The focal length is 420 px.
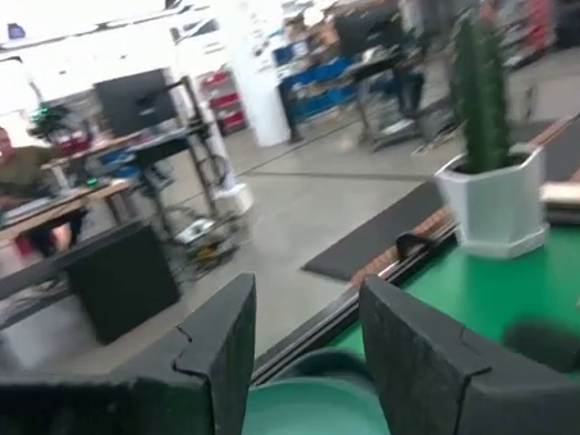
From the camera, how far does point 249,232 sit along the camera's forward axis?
345.7 centimetres

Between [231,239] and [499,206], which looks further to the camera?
[231,239]

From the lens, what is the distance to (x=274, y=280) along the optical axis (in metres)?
2.565

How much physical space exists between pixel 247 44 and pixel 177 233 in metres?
3.168

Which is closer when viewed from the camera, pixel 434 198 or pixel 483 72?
pixel 483 72

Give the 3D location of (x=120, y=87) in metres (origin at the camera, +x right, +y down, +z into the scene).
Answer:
(-1.220, -0.936, 2.928)

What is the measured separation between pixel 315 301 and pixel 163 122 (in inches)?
76.33

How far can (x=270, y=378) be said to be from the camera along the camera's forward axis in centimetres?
53.6

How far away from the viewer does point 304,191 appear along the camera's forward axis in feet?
13.101

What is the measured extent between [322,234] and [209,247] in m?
0.891

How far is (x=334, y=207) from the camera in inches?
132.96

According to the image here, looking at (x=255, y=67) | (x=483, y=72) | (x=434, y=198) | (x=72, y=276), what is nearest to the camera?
(x=483, y=72)

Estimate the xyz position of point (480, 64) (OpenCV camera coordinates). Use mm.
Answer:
(260, -209, 577)

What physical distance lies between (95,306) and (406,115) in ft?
11.791

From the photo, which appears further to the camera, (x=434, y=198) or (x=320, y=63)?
(x=320, y=63)

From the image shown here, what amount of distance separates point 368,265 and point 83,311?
1.666 metres

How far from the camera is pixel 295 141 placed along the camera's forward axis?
19.623 feet

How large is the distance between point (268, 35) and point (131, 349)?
15.009 ft

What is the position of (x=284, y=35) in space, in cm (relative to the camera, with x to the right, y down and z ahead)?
(-7.7, -247.2, 562.3)

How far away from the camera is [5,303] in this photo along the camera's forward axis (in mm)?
2846

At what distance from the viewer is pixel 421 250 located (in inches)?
27.82

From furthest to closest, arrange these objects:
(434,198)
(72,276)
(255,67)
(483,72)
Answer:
(255,67)
(434,198)
(72,276)
(483,72)

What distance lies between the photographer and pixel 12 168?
2944mm
